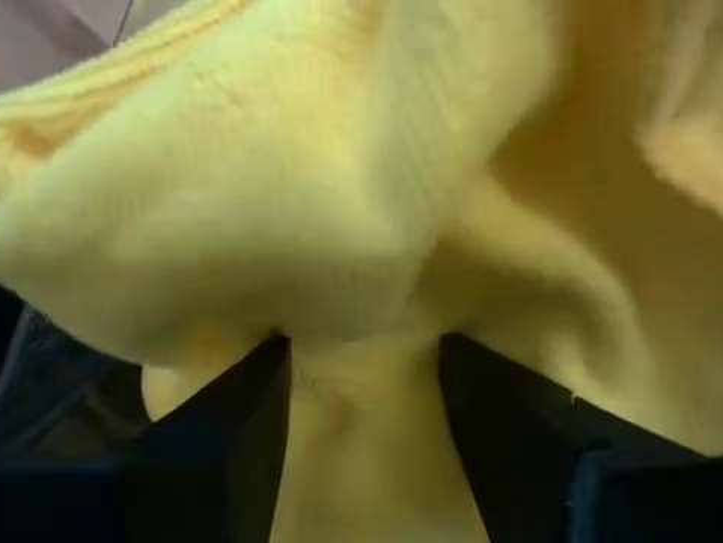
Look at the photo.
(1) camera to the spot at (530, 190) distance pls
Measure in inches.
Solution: 3.6in or so.
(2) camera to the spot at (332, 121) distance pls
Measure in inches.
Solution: 2.8in or so.
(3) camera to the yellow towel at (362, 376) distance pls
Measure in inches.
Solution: 4.2in or so.
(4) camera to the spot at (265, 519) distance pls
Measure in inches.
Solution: 3.2in or so.
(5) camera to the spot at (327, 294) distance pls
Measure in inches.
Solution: 3.3in or so.
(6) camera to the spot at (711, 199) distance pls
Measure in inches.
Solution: 3.4in or so.
